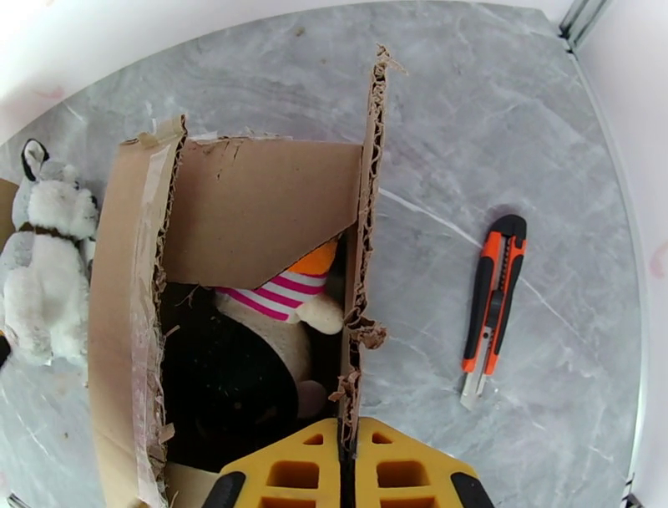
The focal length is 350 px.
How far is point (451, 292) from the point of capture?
0.975ft

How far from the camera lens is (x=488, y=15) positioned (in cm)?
33.6

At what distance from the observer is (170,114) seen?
338 mm

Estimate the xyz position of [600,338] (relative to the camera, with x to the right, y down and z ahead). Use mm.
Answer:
(266, 85, 281)

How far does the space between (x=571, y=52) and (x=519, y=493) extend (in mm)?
562

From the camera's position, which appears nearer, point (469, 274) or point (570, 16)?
point (469, 274)

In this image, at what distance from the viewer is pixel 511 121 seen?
0.315 m

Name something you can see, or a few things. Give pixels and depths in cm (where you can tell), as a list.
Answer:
- orange utility knife [493,301]: 27.7 cm
- plush toy [271,322]
- grey-and-white husky plush [42,251]

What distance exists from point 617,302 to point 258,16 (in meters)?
0.529

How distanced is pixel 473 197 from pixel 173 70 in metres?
0.376

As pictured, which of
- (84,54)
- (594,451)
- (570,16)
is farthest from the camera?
(570,16)

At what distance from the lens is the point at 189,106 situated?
1.106 ft

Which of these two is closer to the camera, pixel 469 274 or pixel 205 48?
pixel 469 274

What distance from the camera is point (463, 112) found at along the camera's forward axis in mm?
319

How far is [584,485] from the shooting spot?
0.257 metres

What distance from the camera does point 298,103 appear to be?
0.329 metres

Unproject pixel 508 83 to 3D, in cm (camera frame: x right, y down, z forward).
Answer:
(18.1, -19.2, 32.2)

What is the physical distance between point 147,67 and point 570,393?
2.056 ft
